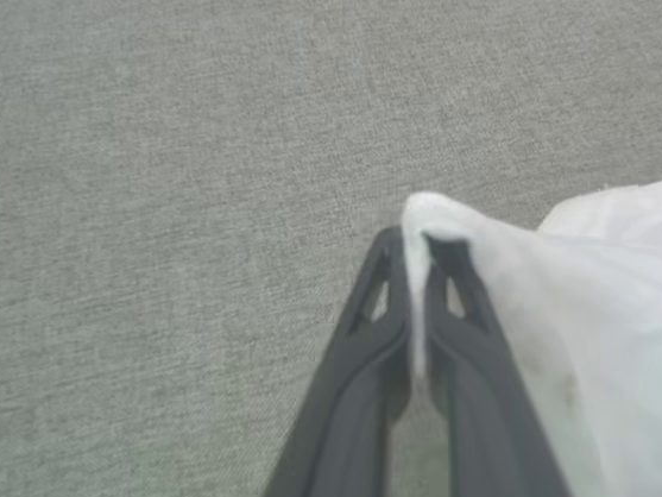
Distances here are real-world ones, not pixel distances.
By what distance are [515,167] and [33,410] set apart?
15.1cm

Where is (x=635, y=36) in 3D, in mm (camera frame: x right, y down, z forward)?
(117, -83, 202)

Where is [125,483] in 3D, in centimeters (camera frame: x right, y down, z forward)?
(-4.8, 5.6, 15.5)

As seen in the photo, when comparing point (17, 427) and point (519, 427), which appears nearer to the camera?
point (519, 427)

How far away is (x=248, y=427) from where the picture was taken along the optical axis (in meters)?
0.156

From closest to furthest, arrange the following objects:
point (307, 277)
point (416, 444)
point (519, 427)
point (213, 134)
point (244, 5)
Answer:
point (519, 427) < point (416, 444) < point (307, 277) < point (213, 134) < point (244, 5)

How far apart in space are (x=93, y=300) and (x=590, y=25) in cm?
19.7

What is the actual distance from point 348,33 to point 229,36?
0.046m

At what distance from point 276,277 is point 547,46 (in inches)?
5.18

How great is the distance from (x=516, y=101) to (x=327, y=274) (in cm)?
9.1

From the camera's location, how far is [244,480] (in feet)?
0.494

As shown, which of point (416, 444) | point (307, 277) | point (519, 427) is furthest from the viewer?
point (307, 277)

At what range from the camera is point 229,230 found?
0.604ft

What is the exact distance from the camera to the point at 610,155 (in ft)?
0.586

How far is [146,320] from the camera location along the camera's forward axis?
17.4 centimetres

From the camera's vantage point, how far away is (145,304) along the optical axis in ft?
0.577

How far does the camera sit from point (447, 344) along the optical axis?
0.252ft

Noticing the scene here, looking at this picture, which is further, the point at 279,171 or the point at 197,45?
the point at 197,45

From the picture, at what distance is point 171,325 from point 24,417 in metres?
0.041

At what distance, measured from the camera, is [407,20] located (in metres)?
0.221

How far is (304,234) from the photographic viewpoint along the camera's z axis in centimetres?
18.0

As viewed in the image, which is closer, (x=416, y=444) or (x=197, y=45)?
(x=416, y=444)

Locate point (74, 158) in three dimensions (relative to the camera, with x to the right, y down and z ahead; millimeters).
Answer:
(-82, -30, 206)
